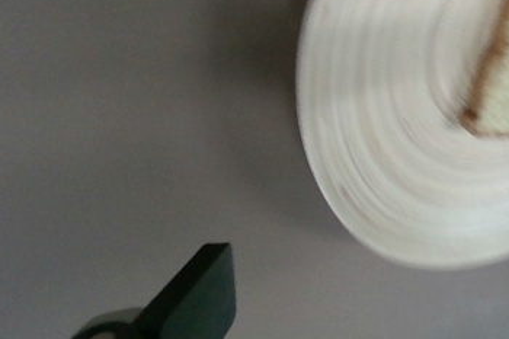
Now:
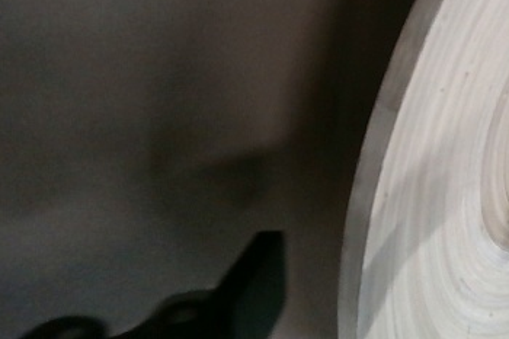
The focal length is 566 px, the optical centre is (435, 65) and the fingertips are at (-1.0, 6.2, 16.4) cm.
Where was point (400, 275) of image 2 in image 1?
[347, 98]
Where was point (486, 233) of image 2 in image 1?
[430, 98]
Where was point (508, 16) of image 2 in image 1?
out of view
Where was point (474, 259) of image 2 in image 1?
[419, 112]
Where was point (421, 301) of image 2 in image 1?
[368, 124]
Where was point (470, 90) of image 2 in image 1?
out of view
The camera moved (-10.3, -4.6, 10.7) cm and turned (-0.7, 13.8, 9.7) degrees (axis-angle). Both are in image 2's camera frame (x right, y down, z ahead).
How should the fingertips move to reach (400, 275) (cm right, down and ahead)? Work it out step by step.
Match in image 1: (347, 98)
Lens distortion: small
With the camera's turn undone = (347, 98) rotated by (0.7, -13.8, -9.7) degrees = (207, 121)
Parallax in x = 207 − 400 = -193 px
Pixels from centre = 207 − 435 = -228 px
Depth = (focal length × move right − pixels from centre × move ahead) ÷ parallax = (566 × (-10.3) − (-228) × 10.7) ÷ (-193) = (-5829.8 − (-2439.6)) ÷ (-193) = -3390.2 ÷ (-193) = 17.6 cm
Right of the camera = (x − centre x) × depth ÷ focal length = (400 − 435) × 17.6 ÷ 566 = -1.1 cm
Down from the camera = (y − centre y) × depth ÷ focal length = (275 − 65) × 17.6 ÷ 566 = 6.5 cm
From the fingertips = (right, down, depth) − fingertips = (-1.1, 6.5, 17.6) − (-1.0, 6.2, 16.4) = (-0.1, 0.3, 1.2) cm
Between the fingers? maybe
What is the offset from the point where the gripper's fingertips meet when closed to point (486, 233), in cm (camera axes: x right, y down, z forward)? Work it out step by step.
Match in image 1: (430, 98)
Lens distortion: small
With the camera's turn undone = (430, 98) rotated by (0.7, -13.8, -9.7) degrees = (297, 104)
Parallax in x = 297 − 486 = -189 px
Pixels from centre = 297 − 435 = -138 px
Depth = (focal length × move right − pixels from centre × move ahead) ÷ parallax = (566 × (-10.3) − (-138) × 10.7) ÷ (-189) = (-5829.8 − (-1476.6)) ÷ (-189) = -4353.2 ÷ (-189) = 23.0 cm
Right of the camera = (x − centre x) × depth ÷ focal length = (486 − 435) × 23.0 ÷ 566 = 2.1 cm
Down from the camera = (y − centre y) × depth ÷ focal length = (233 − 65) × 23.0 ÷ 566 = 6.8 cm
From the fingertips = (right, down, depth) − fingertips = (2.1, 6.8, 23.0) − (-1.0, 6.2, 16.4) = (3.1, 0.6, 6.6) cm
Between the fingers? no
